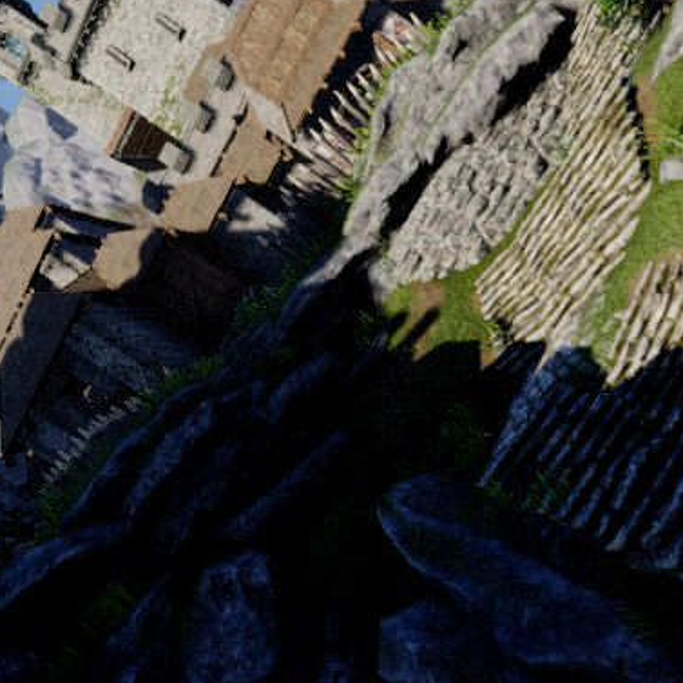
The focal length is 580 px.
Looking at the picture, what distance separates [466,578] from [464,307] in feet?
28.9

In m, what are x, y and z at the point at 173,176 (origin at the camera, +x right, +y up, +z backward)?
(-11.12, 10.82, -43.28)

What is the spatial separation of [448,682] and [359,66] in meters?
24.4

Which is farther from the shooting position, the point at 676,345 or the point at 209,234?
the point at 209,234

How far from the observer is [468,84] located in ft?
53.2

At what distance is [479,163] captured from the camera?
1640 cm

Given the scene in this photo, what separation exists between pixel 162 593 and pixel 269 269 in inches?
695

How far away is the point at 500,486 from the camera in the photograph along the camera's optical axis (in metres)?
8.71

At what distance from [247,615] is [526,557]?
5.15 metres

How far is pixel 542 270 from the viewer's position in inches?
504

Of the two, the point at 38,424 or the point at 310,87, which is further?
the point at 310,87

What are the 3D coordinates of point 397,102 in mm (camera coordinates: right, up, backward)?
(1716, 6625, -17473)

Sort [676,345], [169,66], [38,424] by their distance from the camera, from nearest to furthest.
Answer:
1. [676,345]
2. [38,424]
3. [169,66]

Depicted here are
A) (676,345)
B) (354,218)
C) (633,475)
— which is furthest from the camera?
(354,218)

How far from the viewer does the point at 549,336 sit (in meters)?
12.1

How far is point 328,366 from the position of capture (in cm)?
1568

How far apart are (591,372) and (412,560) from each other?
4.26 meters

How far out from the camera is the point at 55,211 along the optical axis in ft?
107

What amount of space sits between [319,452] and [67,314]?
12.6 m

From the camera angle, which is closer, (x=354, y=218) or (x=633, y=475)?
(x=633, y=475)

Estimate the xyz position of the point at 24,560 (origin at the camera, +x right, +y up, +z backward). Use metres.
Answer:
(-5.85, -4.15, -11.12)

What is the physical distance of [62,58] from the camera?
5000 centimetres

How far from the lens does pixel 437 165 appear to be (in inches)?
672
